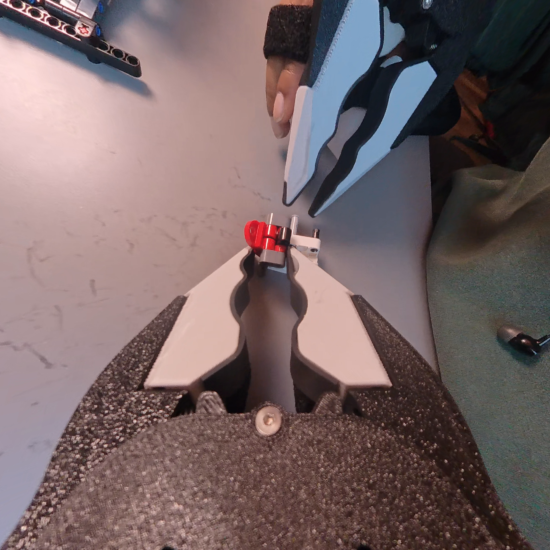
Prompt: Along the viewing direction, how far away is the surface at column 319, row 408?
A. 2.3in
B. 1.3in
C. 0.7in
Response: A

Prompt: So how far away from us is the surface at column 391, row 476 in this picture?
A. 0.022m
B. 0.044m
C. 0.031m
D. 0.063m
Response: B

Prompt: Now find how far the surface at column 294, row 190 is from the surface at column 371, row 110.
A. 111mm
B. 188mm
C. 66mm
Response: C

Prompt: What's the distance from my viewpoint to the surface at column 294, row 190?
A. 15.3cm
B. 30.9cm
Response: A

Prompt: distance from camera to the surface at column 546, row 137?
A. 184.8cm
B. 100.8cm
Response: B

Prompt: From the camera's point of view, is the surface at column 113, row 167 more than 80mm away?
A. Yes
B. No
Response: A

